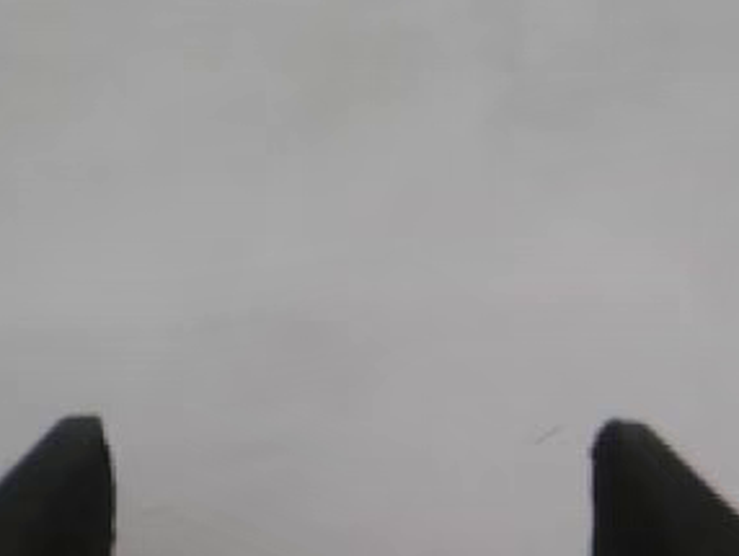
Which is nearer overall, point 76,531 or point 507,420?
point 76,531

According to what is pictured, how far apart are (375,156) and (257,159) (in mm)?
34

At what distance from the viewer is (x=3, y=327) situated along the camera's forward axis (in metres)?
0.344

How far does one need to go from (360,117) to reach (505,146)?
43mm

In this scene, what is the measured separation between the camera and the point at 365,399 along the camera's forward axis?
1.084 feet

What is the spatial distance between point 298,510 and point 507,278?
83 millimetres

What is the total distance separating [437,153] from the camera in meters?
0.371

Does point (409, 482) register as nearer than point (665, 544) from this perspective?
No

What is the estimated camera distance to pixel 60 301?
347 mm

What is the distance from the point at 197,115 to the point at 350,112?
0.145 ft

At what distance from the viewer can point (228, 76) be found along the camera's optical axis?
0.390 meters

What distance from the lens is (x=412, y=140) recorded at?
1.228 ft

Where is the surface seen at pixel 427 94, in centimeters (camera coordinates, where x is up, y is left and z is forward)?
(5.4, -1.7, 38.4)

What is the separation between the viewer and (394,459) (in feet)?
1.055

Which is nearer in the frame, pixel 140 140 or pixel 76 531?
pixel 76 531

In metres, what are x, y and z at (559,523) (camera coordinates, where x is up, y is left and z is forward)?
(-0.056, -0.044, 0.312)

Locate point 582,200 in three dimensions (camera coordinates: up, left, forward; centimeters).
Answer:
(2.1, -5.8, 36.1)

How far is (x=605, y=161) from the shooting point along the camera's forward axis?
36.9cm

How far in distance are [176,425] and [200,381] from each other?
1.3 cm

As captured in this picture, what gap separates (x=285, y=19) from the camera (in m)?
0.402
